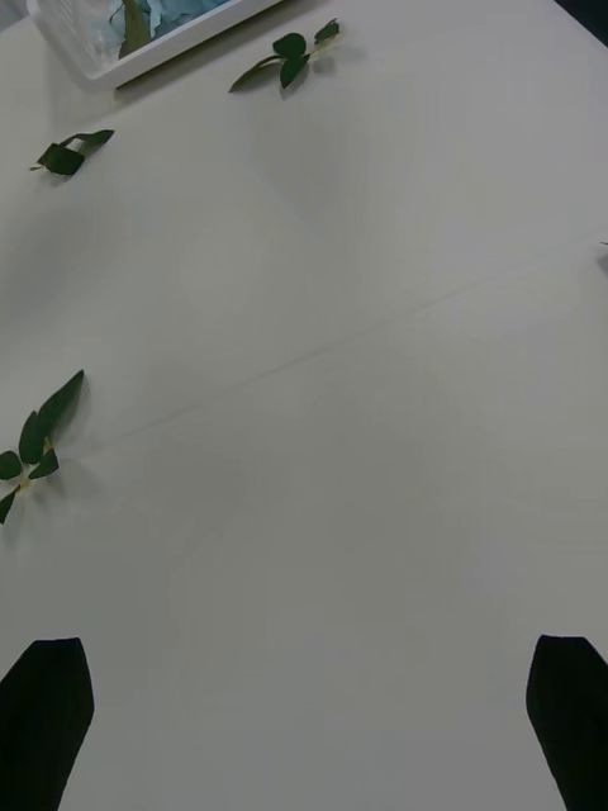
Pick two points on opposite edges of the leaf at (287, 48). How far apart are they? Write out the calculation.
Physical size ≈ 3.7 cm
Opposite edges: (276, 54), (304, 40)
Size in pixels = √((304 - 276)² + (54 - 40)²) = 31 px
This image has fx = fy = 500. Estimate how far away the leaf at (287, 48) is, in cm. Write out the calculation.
Depth = focal length × physical size / size in pixels = 500 × 3.7 / 31 = 59.7 cm
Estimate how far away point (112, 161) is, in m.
0.625
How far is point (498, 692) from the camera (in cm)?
29.6
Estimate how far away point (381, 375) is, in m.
0.399
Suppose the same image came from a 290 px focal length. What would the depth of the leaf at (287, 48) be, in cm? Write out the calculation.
Depth = focal length × physical size / size in pixels = 290 × 3.7 / 31 = 34.6 cm
